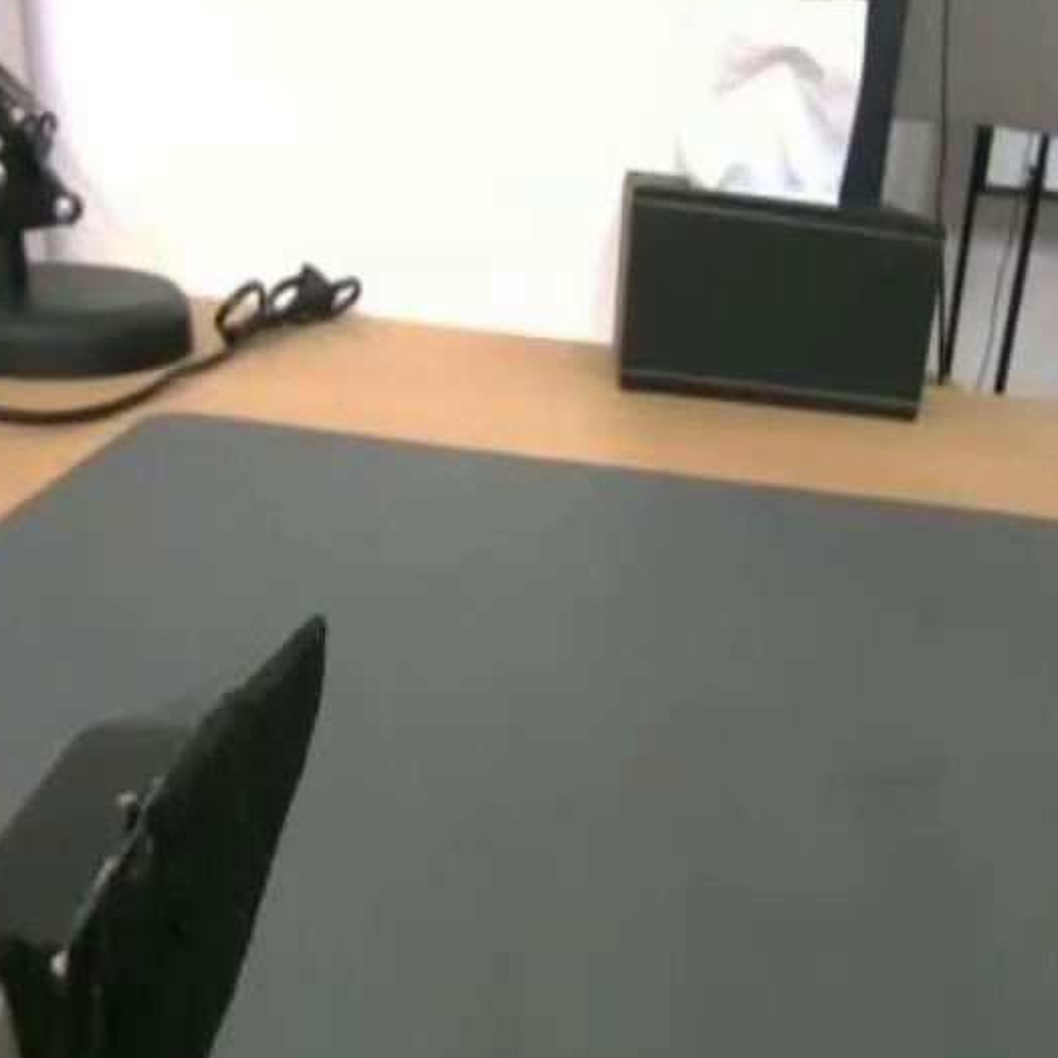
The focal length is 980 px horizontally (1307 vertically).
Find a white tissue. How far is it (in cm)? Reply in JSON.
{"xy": [766, 118], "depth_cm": 65.2}
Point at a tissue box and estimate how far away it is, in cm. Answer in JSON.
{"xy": [766, 299], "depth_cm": 62.9}
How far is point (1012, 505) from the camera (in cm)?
52.0
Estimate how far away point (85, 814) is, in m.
0.09
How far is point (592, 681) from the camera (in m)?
0.32
